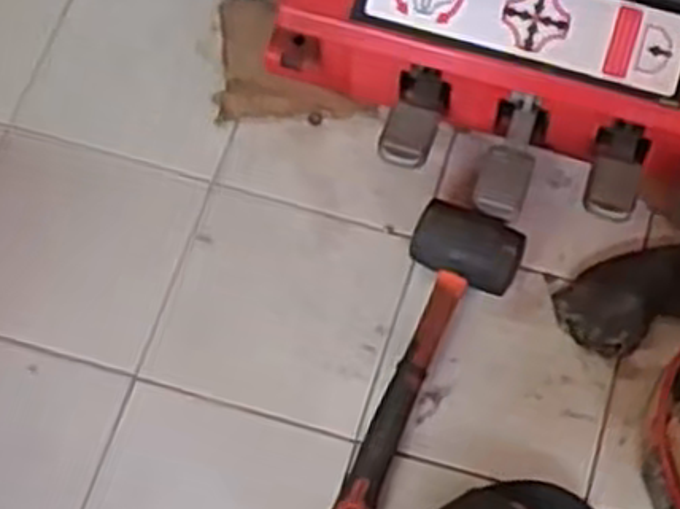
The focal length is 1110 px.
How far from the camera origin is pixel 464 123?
39.96 inches

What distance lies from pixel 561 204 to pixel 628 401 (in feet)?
0.649

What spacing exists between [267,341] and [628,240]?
0.338 meters

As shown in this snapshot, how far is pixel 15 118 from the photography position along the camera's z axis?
1.048 m

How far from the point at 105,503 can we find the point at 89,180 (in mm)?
295

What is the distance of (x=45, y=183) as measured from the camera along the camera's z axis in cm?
102.2

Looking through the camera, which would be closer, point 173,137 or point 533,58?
point 533,58

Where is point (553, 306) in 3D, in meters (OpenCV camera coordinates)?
(0.188, 0.045, 0.962)

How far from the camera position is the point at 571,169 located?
1.028 metres

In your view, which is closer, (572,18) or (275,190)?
(572,18)

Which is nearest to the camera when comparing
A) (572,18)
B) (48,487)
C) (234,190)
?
(572,18)

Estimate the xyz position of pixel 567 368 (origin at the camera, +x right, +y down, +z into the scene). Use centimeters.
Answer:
(19.6, 9.7, 93.5)

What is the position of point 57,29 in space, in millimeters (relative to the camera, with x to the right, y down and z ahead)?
(-263, -209, 1081)

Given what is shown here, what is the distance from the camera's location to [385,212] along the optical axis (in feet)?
3.300

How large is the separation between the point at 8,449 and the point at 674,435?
1.758 ft

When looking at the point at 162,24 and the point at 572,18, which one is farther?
the point at 162,24

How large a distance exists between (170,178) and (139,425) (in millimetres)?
228

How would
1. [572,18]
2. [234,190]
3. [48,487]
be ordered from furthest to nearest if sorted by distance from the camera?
1. [234,190]
2. [48,487]
3. [572,18]

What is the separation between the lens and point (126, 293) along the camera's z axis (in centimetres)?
97.4

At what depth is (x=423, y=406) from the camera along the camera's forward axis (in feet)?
3.027

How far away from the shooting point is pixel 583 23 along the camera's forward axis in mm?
797

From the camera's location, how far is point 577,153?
97.5cm

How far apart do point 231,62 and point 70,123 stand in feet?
0.515
